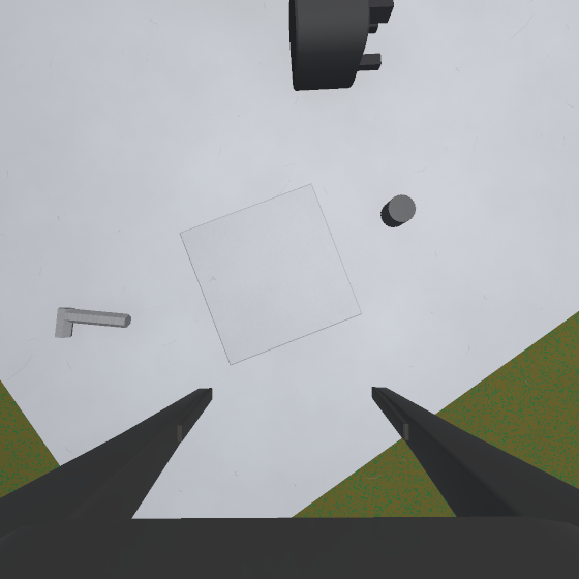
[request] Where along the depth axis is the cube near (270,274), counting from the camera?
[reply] 10.1 cm.
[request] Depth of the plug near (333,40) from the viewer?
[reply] 12.4 cm.
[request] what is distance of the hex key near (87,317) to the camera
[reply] 14.8 cm.
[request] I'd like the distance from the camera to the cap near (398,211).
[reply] 14.8 cm.
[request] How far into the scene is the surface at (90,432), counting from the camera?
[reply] 15.4 cm.
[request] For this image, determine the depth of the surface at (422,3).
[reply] 16.2 cm.
